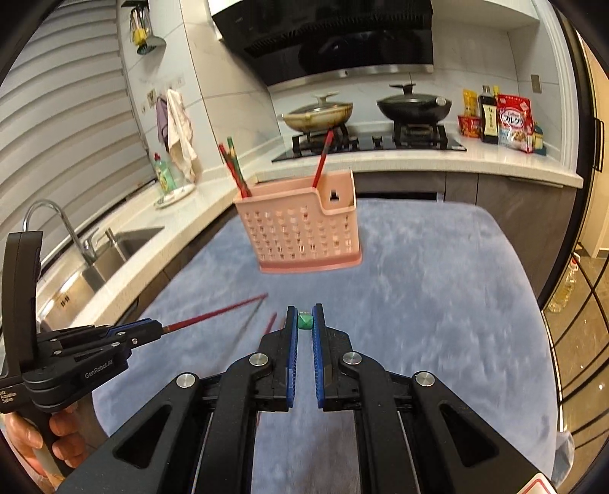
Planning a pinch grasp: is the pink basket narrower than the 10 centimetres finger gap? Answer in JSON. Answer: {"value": false}
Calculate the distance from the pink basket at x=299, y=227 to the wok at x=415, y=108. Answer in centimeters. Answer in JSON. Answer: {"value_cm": 71}
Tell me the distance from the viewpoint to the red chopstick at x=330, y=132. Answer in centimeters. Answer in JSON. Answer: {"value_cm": 33}
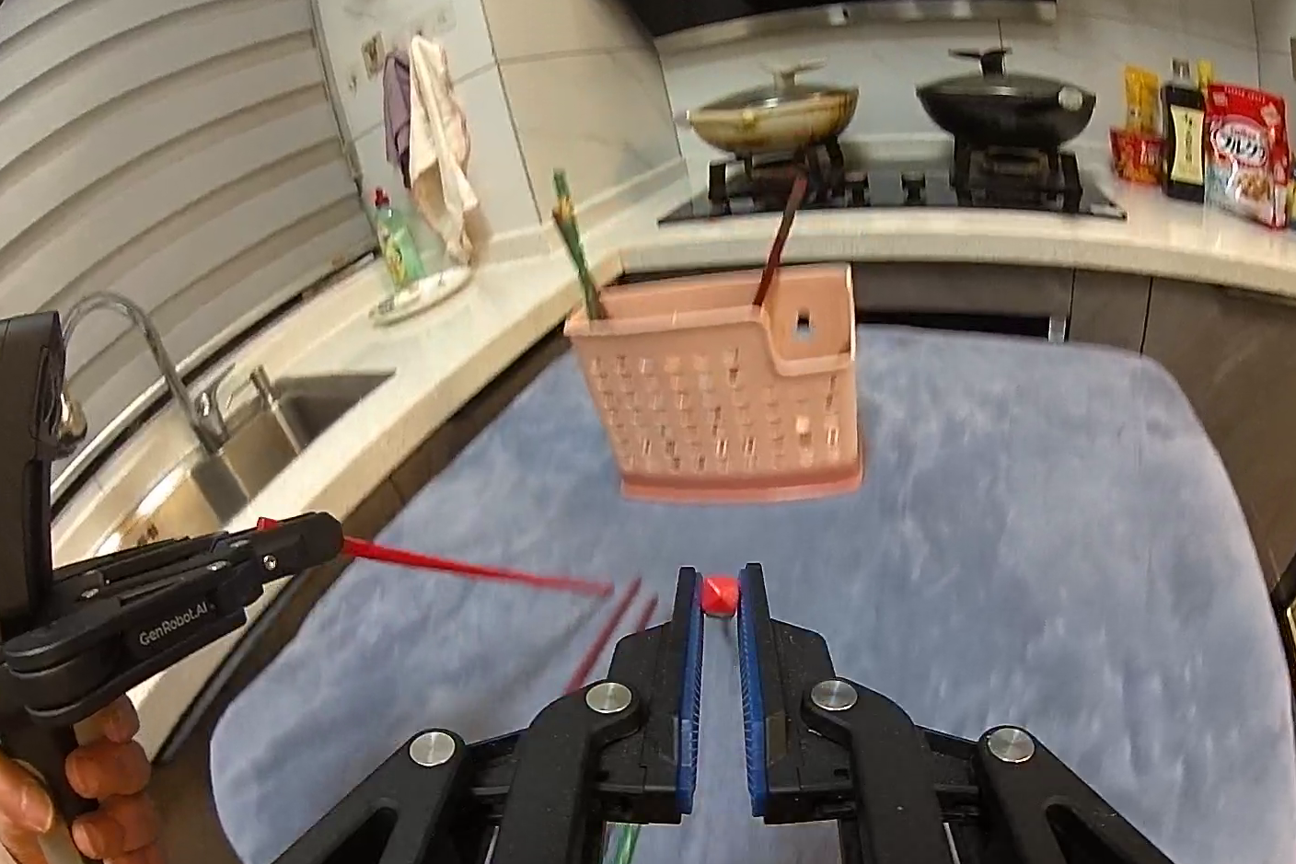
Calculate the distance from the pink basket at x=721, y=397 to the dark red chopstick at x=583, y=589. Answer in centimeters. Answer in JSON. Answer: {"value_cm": 16}
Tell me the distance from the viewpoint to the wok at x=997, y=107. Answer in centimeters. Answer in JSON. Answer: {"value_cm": 67}
